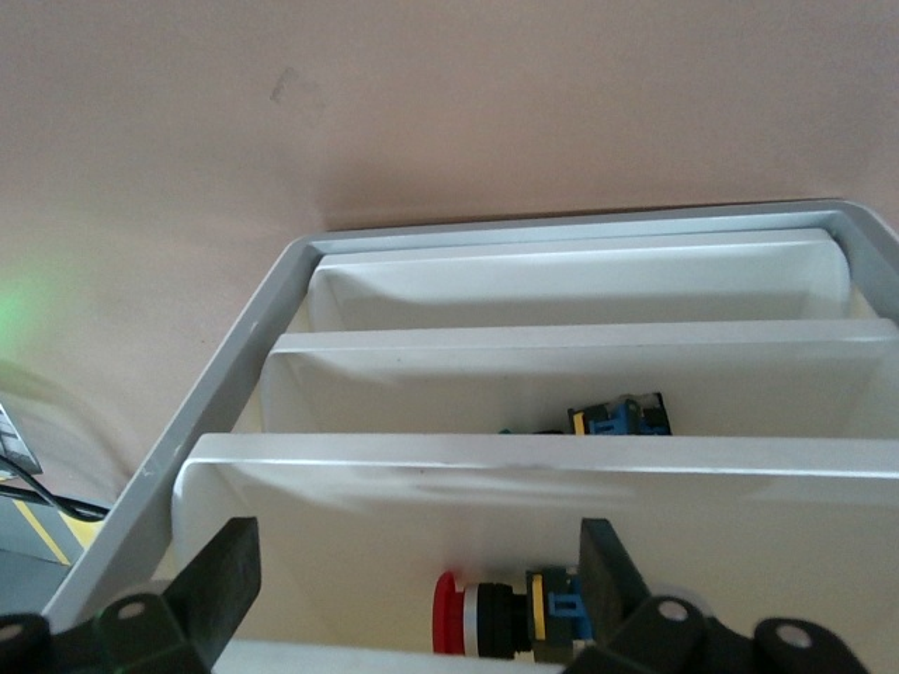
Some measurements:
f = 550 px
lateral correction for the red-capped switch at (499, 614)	right
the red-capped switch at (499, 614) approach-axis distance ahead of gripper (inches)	1.6
